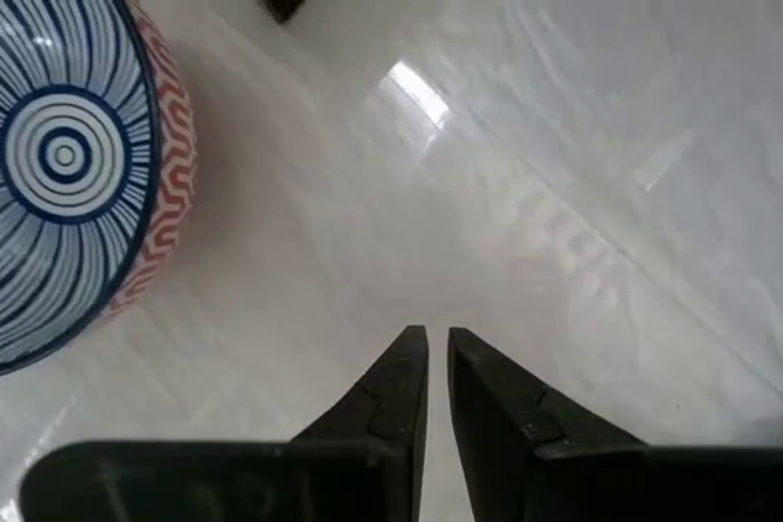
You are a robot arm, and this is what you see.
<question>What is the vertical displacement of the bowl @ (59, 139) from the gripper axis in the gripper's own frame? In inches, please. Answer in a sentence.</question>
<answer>The tool-frame vertical offset from the gripper line to the bowl @ (59, 139) comes out to 1.5 in up.</answer>
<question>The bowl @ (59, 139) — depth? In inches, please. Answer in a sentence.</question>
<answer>The z-distance from the camera to the bowl @ (59, 139) is 6.4 in.</answer>
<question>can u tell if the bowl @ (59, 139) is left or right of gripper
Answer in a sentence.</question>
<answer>Measured against the claw, the bowl @ (59, 139) lies left.</answer>
